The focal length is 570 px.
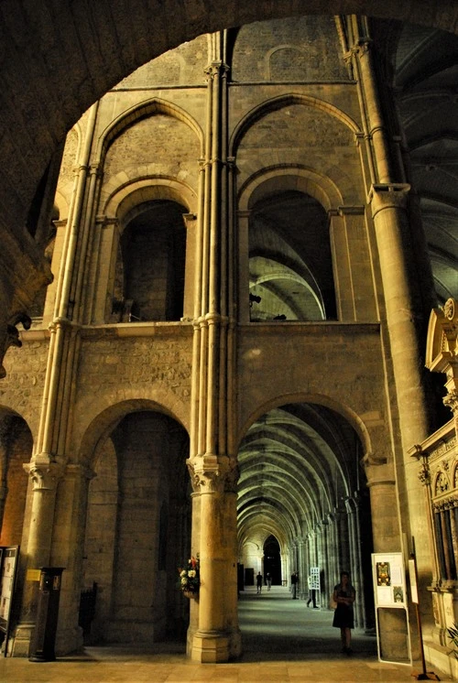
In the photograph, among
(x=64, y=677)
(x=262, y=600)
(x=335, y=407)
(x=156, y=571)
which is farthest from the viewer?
(x=262, y=600)

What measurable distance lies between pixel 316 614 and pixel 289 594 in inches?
737

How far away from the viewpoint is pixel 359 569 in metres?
16.8

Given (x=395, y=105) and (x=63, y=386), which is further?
(x=395, y=105)

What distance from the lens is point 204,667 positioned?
9.34 m

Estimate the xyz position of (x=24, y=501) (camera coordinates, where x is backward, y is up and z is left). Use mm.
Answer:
(-16953, -4733, 6062)

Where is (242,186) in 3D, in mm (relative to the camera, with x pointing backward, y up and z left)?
(-14195, 3850, -329)

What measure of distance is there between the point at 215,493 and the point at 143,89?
11049 mm

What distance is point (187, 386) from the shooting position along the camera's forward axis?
1203cm

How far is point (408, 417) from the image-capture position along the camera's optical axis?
10945mm

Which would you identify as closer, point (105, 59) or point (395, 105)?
point (105, 59)

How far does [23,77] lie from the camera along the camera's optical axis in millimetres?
4738

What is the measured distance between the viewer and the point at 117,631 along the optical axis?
13742mm

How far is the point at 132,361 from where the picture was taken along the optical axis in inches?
490

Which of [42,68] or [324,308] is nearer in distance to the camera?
[42,68]

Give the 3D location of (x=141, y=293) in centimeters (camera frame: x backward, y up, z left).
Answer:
(-1695, 142, 259)

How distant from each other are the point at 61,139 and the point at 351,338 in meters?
8.25

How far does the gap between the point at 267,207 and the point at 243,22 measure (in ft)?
37.6

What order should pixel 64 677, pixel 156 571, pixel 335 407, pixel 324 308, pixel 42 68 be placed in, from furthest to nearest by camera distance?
pixel 324 308, pixel 156 571, pixel 335 407, pixel 64 677, pixel 42 68

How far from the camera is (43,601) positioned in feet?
32.6

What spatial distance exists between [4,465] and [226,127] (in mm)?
11134

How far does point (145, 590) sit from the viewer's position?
46.4 ft

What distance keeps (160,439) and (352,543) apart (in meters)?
7.00
